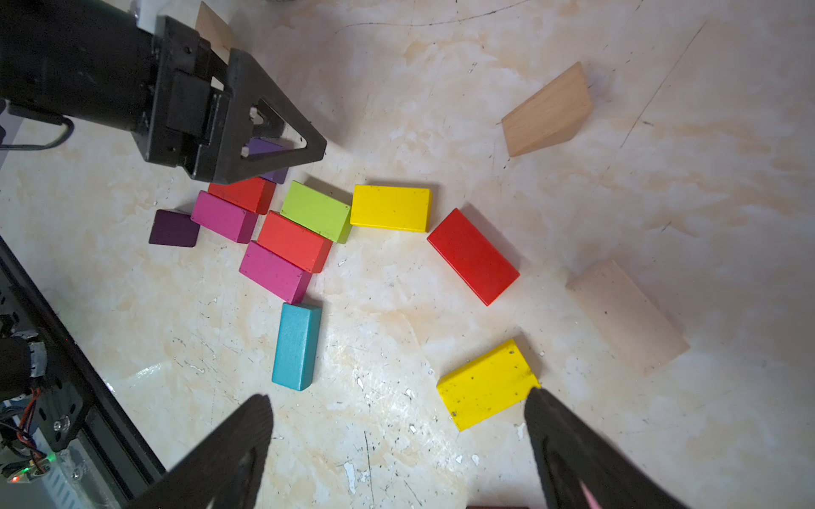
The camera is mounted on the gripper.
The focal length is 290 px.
Operator: I'm curious how long the red block at pixel column 473, row 255 is.
Robot: 6.1 cm.
Operator: 5.8 cm of clearance, enough for the red block at pixel column 473, row 255?
Robot: Yes.
Operator: How long is it, the yellow block at pixel column 485, row 382?
Robot: 6.1 cm.
